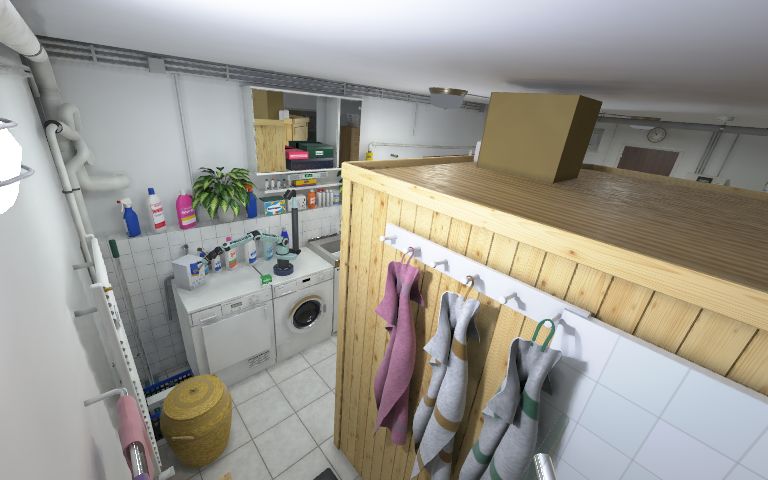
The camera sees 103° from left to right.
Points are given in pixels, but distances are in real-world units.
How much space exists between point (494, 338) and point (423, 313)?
31.2cm

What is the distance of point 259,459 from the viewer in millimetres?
2072

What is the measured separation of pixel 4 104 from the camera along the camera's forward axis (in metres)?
0.980

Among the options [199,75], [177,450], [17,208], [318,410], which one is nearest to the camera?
[17,208]

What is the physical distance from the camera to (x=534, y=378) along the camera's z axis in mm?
786

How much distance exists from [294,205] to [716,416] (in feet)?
7.925

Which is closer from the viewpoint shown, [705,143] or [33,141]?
[33,141]

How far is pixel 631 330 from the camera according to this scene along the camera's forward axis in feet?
2.449

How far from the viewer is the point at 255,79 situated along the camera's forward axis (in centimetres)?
248.3

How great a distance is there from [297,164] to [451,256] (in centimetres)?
211.7

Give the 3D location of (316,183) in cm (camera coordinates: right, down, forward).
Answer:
(-69.5, -58.2, 317.2)

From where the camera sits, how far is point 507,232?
2.966 ft

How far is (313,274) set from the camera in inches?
108.09

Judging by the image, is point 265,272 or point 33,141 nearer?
point 33,141

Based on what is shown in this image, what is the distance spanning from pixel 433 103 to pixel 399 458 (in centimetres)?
262.8

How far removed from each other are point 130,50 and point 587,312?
278.7 cm

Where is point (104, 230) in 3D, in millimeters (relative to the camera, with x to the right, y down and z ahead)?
(-1968, -67, 2168)

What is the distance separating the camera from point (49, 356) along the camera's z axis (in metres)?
0.712

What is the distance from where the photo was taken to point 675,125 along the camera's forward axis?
3.359 m

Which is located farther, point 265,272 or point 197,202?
point 265,272

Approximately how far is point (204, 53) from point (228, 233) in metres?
1.351

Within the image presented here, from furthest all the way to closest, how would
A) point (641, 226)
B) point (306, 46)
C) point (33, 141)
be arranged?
1. point (33, 141)
2. point (306, 46)
3. point (641, 226)

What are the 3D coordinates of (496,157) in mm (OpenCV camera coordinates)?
(669, -491, 1831)
